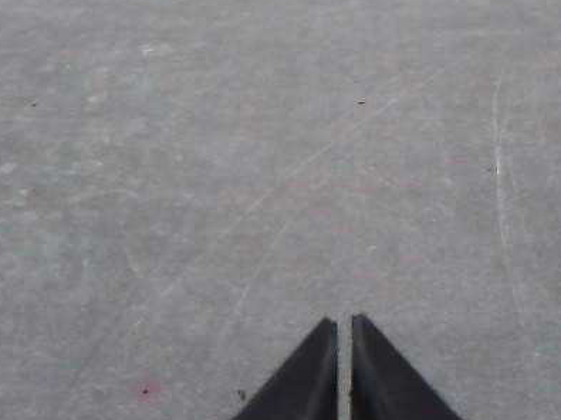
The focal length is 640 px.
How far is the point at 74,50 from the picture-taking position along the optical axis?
544 millimetres

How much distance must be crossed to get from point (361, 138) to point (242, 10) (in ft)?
0.87

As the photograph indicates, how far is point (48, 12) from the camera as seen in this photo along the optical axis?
0.62 m

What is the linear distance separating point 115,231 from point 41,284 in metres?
0.05

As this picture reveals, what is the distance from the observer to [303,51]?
52.7 centimetres

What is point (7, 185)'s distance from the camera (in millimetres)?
382

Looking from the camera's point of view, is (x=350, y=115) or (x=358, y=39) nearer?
(x=350, y=115)

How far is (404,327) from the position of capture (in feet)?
0.91

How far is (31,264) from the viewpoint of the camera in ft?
1.06

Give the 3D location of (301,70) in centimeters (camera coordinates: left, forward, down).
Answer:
(-1.6, 49.7, -10.9)

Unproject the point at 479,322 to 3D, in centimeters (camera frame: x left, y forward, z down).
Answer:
(-8.6, 27.5, 4.9)

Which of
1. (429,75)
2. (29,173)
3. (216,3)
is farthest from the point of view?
(216,3)

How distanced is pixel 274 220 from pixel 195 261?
0.05 metres

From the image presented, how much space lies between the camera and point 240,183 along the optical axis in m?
0.37

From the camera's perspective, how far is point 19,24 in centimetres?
59.6

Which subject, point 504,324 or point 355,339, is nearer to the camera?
point 355,339

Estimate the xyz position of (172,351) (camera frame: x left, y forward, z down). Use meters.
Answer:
(0.044, 0.274, 0.058)

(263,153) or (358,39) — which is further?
(358,39)

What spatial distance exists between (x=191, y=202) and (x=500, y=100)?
234 millimetres

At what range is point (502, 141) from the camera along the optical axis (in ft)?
1.30

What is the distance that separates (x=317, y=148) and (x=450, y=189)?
90 millimetres

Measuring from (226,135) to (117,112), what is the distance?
0.08m

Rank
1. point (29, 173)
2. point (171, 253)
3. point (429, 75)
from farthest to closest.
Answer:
1. point (429, 75)
2. point (29, 173)
3. point (171, 253)
